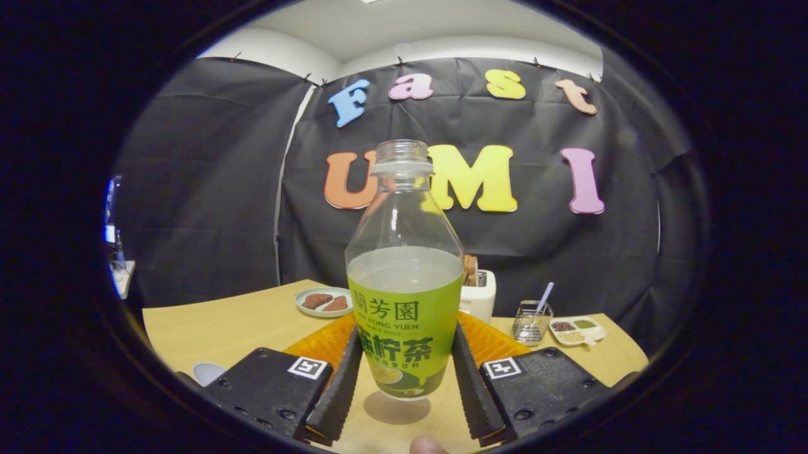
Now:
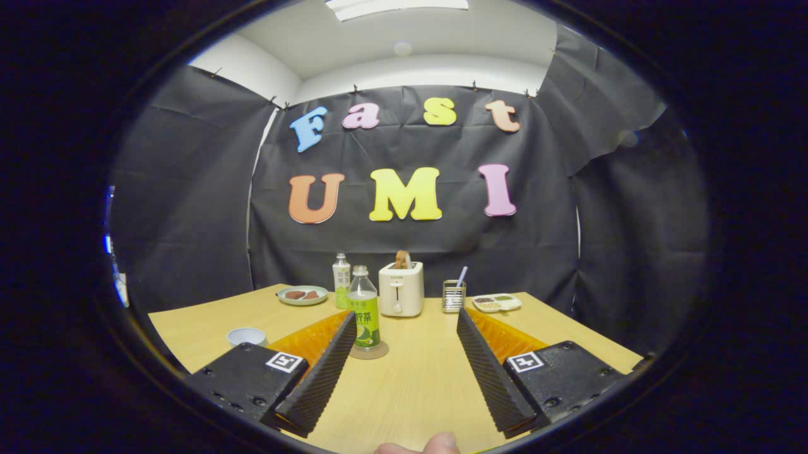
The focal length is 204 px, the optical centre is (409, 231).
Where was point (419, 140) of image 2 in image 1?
[484, 113]
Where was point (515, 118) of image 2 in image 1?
[589, 100]
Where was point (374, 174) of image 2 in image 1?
[430, 150]
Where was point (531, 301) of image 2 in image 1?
[612, 329]
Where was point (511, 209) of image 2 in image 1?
[599, 207]
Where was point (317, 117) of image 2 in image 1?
[358, 90]
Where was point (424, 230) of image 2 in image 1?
[492, 225]
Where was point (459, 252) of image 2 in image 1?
[534, 257]
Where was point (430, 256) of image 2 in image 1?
[498, 260]
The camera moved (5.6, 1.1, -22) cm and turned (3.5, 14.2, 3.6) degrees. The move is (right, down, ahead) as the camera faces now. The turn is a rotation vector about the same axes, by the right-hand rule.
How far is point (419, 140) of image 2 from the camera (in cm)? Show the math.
Same point in image 1: (484, 113)
Lens distortion: too large to triangulate
Depth by eye ≈ 95.8 cm
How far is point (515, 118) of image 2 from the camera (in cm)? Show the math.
Same point in image 1: (589, 100)
Lens distortion: too large to triangulate
Depth by eye ≈ 89.0 cm
